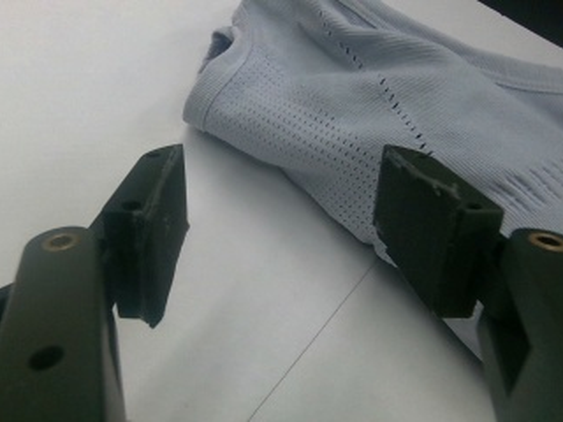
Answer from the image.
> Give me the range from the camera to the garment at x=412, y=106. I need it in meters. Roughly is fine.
Close to 0.19 meters.
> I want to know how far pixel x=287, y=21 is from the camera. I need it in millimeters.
Around 217 millimeters.
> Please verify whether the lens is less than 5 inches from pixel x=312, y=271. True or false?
False
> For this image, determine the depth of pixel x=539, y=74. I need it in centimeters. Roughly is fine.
Maybe 21 centimeters.
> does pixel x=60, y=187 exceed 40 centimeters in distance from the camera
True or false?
False
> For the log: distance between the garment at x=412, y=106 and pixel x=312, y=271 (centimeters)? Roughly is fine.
9 centimeters
